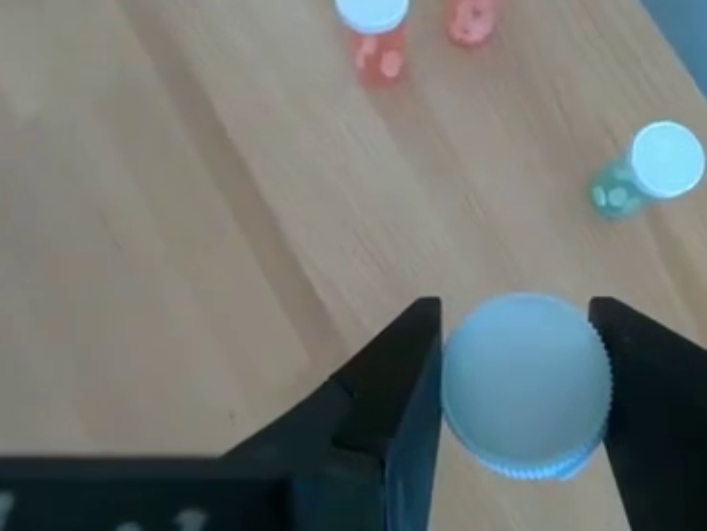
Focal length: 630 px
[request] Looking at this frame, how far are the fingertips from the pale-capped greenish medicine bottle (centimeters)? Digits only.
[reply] 2.1
